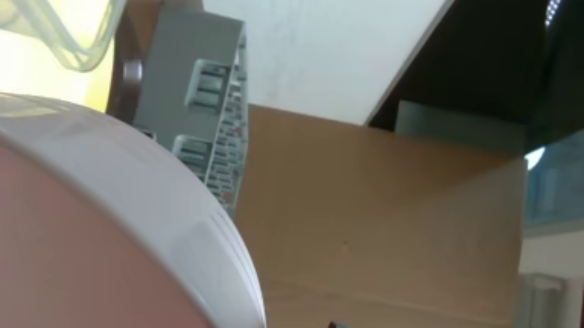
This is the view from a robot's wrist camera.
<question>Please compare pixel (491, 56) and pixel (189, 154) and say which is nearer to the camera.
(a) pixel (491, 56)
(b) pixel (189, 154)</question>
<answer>b</answer>
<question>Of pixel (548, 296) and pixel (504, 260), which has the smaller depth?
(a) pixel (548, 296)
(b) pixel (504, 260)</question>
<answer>b</answer>
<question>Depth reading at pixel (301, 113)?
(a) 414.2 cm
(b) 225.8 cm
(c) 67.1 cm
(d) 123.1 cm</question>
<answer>d</answer>
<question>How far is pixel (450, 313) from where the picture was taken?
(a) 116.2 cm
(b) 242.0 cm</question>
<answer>a</answer>
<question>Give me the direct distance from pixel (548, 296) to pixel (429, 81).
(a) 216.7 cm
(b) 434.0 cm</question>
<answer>a</answer>
